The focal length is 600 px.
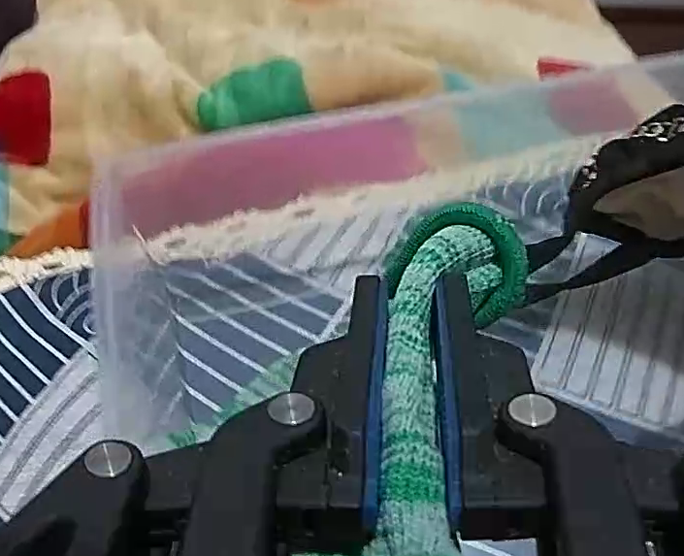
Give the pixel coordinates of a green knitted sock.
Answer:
[406,449]

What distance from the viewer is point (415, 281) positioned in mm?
122

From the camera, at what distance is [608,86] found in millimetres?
208

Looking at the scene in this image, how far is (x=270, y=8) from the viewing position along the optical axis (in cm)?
53.9

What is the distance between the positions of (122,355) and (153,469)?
65mm

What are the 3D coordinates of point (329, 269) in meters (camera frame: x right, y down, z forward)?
(-0.005, -0.003, 0.238)

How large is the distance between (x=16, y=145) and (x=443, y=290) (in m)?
0.470

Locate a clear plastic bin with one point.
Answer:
[415, 139]

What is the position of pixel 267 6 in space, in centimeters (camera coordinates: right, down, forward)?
(-7.9, -26.2, 54.0)

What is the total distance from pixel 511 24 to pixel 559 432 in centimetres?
58.8

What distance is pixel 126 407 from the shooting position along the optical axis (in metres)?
0.132

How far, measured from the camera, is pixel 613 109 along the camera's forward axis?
0.719 feet

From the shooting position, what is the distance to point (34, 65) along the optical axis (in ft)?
1.538

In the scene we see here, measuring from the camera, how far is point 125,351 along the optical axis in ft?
0.476

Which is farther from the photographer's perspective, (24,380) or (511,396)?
(24,380)

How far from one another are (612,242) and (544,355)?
5.0 centimetres

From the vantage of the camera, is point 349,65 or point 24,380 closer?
point 24,380

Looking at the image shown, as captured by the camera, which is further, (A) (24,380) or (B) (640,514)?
(A) (24,380)

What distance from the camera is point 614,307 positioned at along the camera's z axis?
0.220 meters
